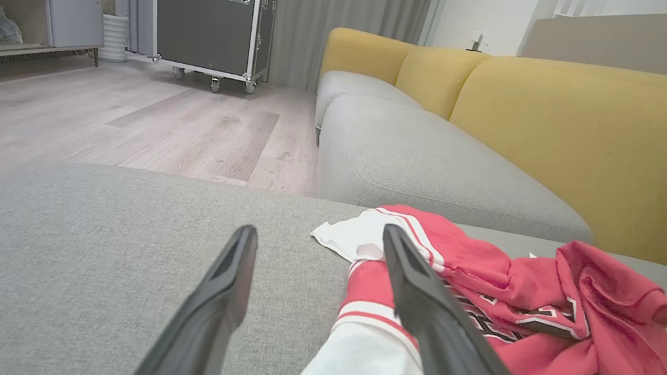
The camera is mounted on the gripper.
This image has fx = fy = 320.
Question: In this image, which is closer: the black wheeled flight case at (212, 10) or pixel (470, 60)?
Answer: Pixel (470, 60) sits closer.

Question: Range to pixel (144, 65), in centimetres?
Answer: Approximately 282.6 cm.

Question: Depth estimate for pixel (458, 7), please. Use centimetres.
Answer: Looks like 264.7 cm.

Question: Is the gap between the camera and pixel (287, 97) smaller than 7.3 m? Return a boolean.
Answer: True

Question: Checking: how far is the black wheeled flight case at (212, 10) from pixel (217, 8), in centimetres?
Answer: The distance is about 3.5 cm.

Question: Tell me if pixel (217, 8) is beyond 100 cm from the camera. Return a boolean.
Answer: True

